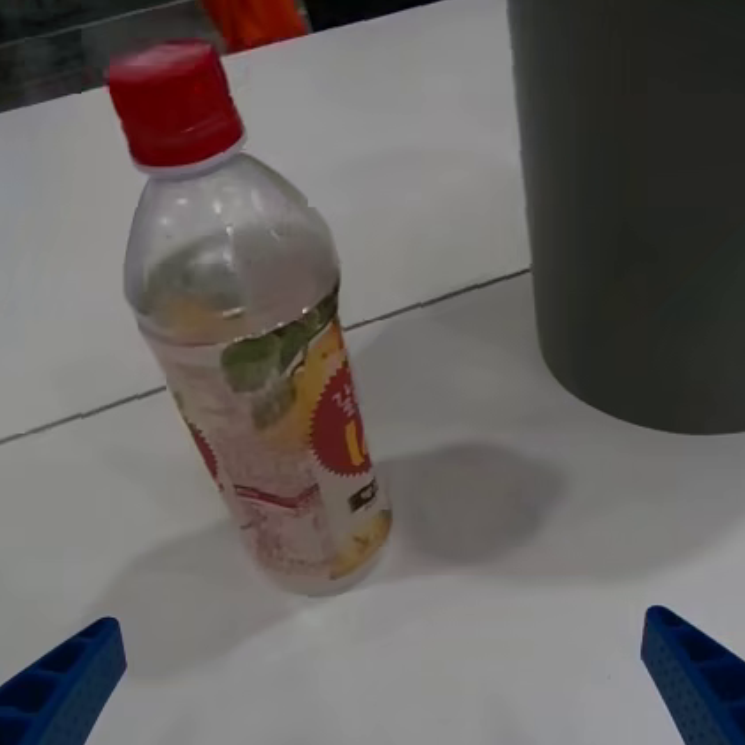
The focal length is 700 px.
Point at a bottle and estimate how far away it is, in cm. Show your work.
Location: (238, 294)
Opposite edges: (157, 355), (339, 278)
Size in pixels = √((339 - 157)² + (355 - 278)²) = 198 px
True size ≈ 6.2 cm
Depth = focal length · true size / size in pixels = 700 · 6.2 / 198 = 21.9 cm
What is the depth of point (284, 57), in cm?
80.8
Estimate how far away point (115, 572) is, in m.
0.330
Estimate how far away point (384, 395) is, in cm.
39.1
